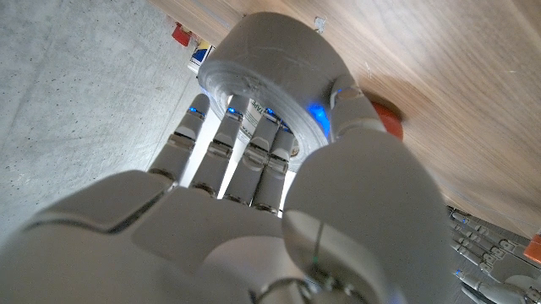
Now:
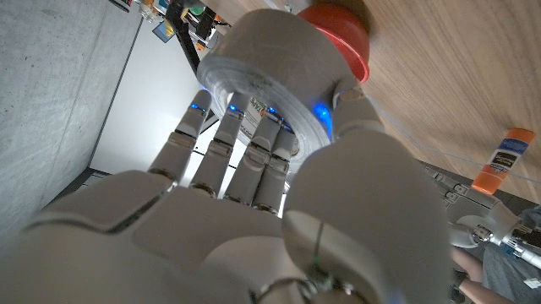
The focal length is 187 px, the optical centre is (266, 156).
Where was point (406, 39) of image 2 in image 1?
[432, 127]
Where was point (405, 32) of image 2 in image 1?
[431, 124]
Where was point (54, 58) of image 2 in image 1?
[154, 116]
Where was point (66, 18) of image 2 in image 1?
[166, 90]
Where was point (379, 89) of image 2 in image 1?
[418, 153]
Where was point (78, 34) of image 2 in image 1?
[170, 98]
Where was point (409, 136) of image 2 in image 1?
[459, 194]
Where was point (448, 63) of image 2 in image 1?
[473, 146]
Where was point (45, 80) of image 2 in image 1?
[145, 132]
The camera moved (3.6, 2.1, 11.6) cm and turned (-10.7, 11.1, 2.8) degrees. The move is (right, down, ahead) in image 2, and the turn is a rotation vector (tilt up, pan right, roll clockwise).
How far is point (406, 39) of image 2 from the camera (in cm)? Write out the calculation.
Same point in image 1: (432, 127)
Lens distortion: small, but non-square pixels can throw off triangulation
Estimated depth ~ 25.8 cm
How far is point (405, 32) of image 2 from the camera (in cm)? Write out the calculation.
Same point in image 1: (431, 124)
Lens distortion: small, but non-square pixels can throw off triangulation
Estimated depth ~ 24.8 cm
